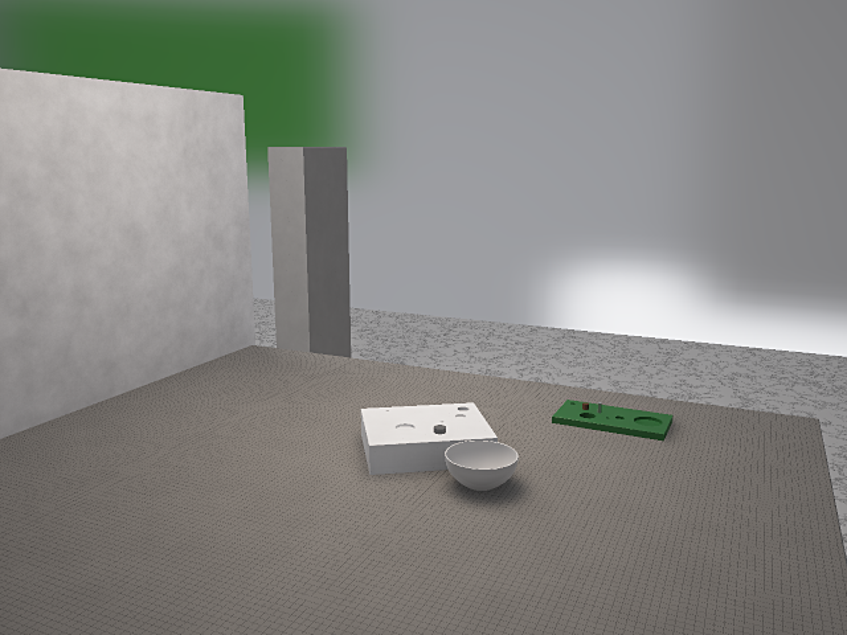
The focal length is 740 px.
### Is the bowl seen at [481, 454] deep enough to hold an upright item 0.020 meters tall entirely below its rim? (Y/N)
Y

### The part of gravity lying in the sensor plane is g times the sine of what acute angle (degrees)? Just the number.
77

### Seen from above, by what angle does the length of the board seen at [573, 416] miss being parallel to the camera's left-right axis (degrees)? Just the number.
26

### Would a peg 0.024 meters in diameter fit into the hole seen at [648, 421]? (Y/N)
Y

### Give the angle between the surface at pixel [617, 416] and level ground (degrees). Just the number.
1

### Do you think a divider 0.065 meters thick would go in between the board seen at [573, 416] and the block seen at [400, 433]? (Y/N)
Y

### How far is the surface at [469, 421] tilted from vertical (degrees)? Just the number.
89

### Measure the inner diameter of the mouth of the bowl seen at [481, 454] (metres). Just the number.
0.092

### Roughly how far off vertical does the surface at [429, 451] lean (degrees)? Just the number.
0

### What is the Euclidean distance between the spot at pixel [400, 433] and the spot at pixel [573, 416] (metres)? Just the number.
0.315

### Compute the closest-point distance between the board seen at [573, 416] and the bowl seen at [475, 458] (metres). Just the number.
0.215

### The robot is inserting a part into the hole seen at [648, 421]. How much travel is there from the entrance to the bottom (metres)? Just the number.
0.005

